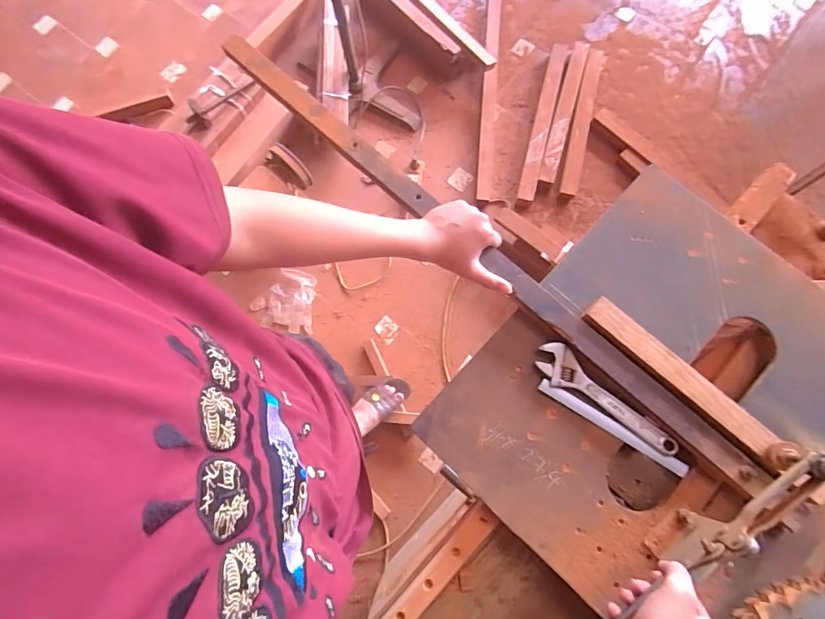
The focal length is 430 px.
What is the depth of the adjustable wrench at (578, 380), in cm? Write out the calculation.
Edge pixels: (541, 345), (667, 456)
True size across the line of sight ≈ 20.9 cm
Size in pixels = sqrt((667 - 541)^2 + (456 - 345)^2) = 168 px
Distance from the camera = focal length * true size / size in pixels = 430 * 20.9 / 168 = 53.5 cm
